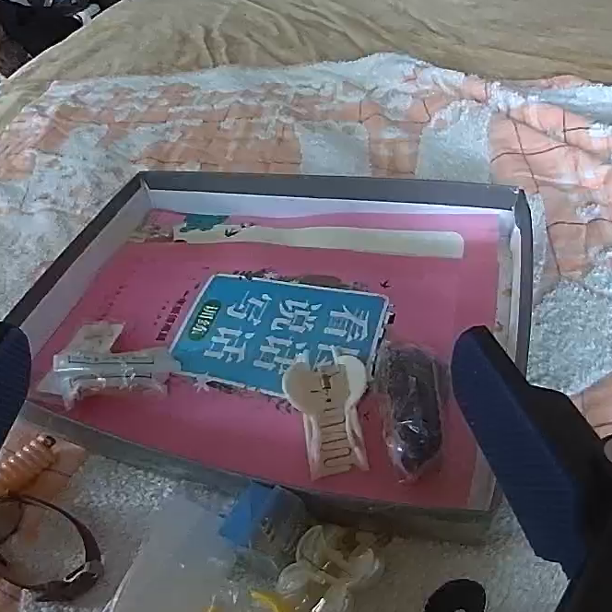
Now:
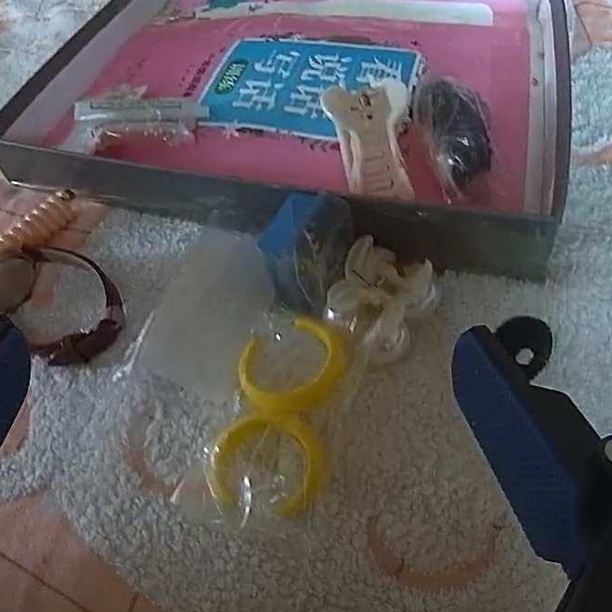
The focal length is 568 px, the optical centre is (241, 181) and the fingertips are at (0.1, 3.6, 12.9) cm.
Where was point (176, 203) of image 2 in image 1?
[148, 463]
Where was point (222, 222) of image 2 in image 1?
[189, 493]
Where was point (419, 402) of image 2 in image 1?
out of view
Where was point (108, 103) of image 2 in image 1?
[85, 352]
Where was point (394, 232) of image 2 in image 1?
[344, 516]
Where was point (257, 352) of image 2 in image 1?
out of view
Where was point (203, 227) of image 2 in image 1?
[173, 486]
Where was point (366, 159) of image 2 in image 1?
[324, 439]
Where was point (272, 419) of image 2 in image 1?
out of view
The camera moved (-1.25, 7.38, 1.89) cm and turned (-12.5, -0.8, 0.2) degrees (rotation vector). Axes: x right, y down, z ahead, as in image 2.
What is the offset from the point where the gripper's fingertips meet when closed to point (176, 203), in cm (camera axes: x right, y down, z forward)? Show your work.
Same point in image 1: (148, 463)
Lens distortion: too large to triangulate
Estimated depth ≈ 26.5 cm
Right of the camera = (x - centre x) * depth / focal length = (176 - 241) * 26.5 / 568 = -3.0 cm
Down from the camera = (y - centre y) * depth / focal length = (203 - 181) * 26.5 / 568 = 1.0 cm
Offset = (right, down, depth) - fingertips = (-3.0, 1.0, 26.5) - (0.1, 3.6, 12.9) = (-3.1, -2.6, 13.6) cm
If I closed now, would that point be between the fingertips? no
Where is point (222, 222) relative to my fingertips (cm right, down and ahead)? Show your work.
Same point in image 1: (189, 493)
Lens distortion: too large to triangulate
Estimated depth ≈ 25.6 cm
Right of the camera = (x - centre x) * depth / focal length = (222 - 241) * 25.6 / 568 = -0.9 cm
Down from the camera = (y - centre y) * depth / focal length = (222 - 181) * 25.6 / 568 = 1.8 cm
Offset = (right, down, depth) - fingertips = (-0.9, 1.8, 25.6) - (0.1, 3.6, 12.9) = (-1.0, -1.8, 12.7) cm
If I closed now, would that point be between the fingertips? no
